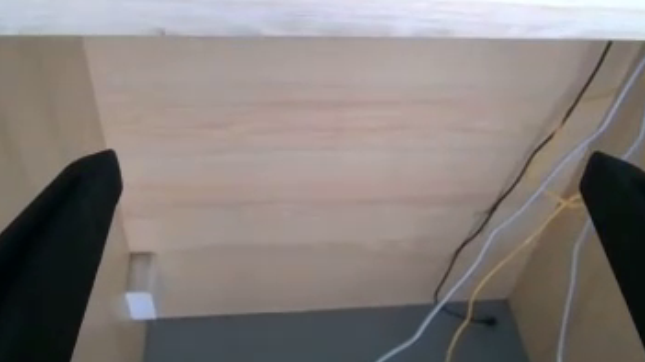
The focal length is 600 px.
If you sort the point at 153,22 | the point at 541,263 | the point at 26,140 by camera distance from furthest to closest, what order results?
the point at 541,263
the point at 26,140
the point at 153,22

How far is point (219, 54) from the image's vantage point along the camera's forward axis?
2.256ft

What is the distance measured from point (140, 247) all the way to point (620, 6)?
81.0 centimetres

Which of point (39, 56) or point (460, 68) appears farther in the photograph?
point (460, 68)

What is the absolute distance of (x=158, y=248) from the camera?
0.914m

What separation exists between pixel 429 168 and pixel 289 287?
1.106ft

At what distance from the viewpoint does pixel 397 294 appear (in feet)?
3.645

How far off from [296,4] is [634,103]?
725mm

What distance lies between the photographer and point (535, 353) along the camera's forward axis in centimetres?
106.3

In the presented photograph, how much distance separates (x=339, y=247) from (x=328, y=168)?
184 millimetres

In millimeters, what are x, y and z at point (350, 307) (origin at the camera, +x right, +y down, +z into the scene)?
(50, 237, 1116)

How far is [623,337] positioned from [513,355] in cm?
26.2

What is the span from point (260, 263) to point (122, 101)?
1.256 feet

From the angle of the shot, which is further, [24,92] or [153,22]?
[24,92]

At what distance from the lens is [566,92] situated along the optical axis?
0.810 meters

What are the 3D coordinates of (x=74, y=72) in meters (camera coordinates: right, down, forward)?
(-0.248, -0.107, 0.604)

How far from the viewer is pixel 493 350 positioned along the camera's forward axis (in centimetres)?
108.1

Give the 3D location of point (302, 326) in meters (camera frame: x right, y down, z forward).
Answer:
(-0.037, 0.261, 1.072)

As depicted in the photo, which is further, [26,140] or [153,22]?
[26,140]

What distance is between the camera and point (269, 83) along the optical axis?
0.726m

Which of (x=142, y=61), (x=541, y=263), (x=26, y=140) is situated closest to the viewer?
(x=26, y=140)

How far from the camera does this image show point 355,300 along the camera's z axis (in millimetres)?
1106

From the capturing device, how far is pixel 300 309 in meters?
1.099
